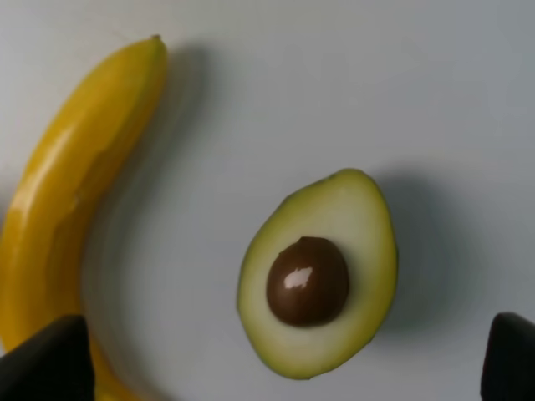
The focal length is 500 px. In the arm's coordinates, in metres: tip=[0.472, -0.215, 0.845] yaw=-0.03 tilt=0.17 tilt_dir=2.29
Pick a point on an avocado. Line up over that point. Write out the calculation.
Avocado: pixel (318, 275)
Spot straight below the gripper: (301, 215)
Error right in the image ≈ 0.008 m
Error up in the image ≈ -0.019 m
Image right, in the arm's axes = (cos(yaw), sin(yaw)) = (cos(-0.03), sin(-0.03)) = (1.000, -0.030)
Image up, in the arm's axes = (-sin(yaw), cos(yaw)) = (0.030, 1.000)
Move = error right × image right + error up × image up = 0.008 × (1.000, -0.030) + (-0.019) × (0.030, 1.000) = (0.007, -0.019) m
Goal = tip + move = (0.472, -0.215) + (0.007, -0.019) = (0.479, -0.234) m
Length of the move = √(0.007² + (-0.019)²) = 0.02025 m
Lined up to begin with (within 0.02 m)? 0.02025 ≥ 0.02, so no
